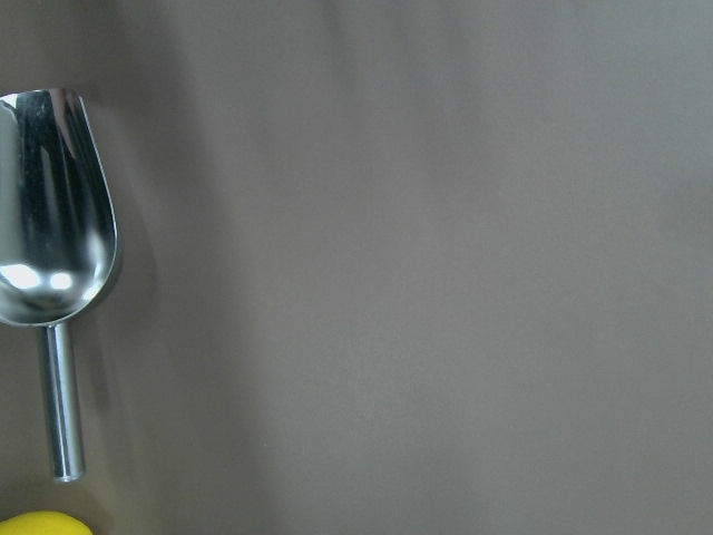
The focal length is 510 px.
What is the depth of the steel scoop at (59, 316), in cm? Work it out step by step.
Physical size ≈ 23.9 cm
Edge pixels: (59, 89), (59, 480)
Apparent size = 480 − 89 = 391 px
Distance from the camera = focal length × physical size ÷ apparent size = 510 × 23.9 ÷ 391 = 31.2 cm
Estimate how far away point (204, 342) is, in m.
0.354
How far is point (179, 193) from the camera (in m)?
0.339
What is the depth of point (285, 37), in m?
0.326
